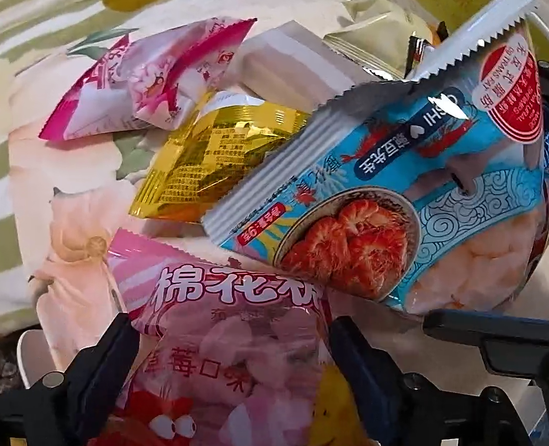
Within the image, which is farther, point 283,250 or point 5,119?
point 5,119

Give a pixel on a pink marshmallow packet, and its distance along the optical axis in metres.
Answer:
(231, 384), 0.071 metres

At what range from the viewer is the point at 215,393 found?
7.0 cm

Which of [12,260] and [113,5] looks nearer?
[12,260]

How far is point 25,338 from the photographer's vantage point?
9.2 cm

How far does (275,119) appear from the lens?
0.12 meters

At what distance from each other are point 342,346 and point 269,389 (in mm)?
29

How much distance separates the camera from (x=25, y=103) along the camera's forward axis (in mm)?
156

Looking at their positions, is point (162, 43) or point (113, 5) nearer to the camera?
point (162, 43)

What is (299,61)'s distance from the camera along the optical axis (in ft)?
0.53

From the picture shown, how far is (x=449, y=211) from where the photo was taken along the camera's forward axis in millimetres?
74

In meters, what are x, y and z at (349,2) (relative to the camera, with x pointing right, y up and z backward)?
(0.074, 0.197, -0.219)

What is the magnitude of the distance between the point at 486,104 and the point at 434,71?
1.6 centimetres

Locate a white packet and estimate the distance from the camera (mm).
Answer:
(291, 63), 162 mm

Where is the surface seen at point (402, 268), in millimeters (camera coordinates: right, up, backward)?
(37, -12, -84)

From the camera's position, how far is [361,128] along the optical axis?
0.07 m

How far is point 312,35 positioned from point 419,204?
0.16 meters

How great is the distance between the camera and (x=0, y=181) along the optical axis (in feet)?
0.44

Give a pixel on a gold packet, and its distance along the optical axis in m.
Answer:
(216, 163), 0.123 m

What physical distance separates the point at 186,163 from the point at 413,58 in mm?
142
